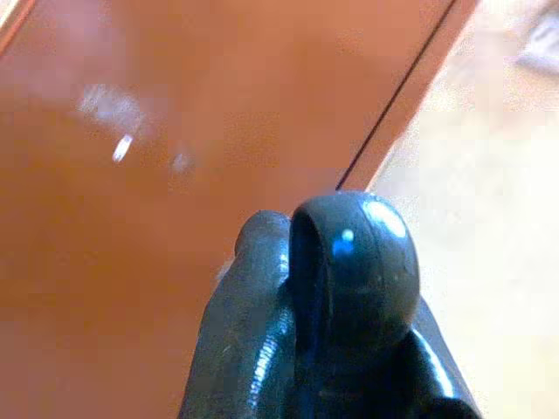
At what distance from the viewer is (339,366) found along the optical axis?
56 millimetres

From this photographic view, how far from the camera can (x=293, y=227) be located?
61mm

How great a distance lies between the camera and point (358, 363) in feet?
0.184

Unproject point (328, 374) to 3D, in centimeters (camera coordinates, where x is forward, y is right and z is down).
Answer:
(5.7, 0.7, 2.8)

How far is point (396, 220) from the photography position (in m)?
0.061

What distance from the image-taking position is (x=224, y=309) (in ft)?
0.195

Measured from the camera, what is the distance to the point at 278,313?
57 mm

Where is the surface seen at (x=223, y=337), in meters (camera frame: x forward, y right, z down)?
(0.055, -0.009, 0.021)

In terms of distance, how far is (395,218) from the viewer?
0.061 metres

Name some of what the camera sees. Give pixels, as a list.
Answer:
- brown door [157,157]

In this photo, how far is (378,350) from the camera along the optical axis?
0.055 metres
